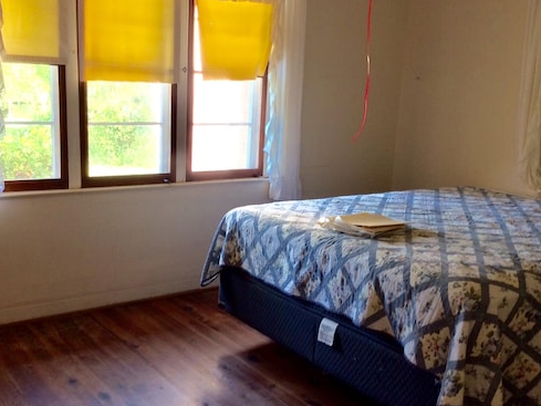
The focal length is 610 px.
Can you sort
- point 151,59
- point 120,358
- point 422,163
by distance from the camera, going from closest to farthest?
point 120,358 → point 151,59 → point 422,163

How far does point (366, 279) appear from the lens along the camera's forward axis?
237 cm

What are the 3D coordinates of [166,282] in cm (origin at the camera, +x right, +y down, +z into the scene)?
(-65, 50, 381)

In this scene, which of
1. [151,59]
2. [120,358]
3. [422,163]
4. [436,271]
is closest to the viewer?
[436,271]

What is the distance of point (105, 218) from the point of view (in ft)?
11.5

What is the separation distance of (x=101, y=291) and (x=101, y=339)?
1.50 feet

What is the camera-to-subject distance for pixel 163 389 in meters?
2.67

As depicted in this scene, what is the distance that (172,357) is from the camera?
2985 mm

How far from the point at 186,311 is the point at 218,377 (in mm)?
840

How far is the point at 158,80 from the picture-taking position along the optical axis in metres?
3.54

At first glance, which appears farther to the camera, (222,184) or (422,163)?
(422,163)

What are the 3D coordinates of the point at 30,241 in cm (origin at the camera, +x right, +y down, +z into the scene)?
(-128, 21, 325)

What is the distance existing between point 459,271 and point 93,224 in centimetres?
210

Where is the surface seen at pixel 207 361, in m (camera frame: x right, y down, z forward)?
(-0.31, 0.77, 2.97)

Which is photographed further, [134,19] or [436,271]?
[134,19]

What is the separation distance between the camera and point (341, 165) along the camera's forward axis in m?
4.54

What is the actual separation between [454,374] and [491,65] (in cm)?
279

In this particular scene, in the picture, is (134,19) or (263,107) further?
(263,107)

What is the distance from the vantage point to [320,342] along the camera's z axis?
104 inches

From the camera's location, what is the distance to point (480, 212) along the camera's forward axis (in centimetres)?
332

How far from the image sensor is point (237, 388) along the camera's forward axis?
8.94 ft

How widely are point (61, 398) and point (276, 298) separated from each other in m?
1.03

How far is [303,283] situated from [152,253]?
1364mm
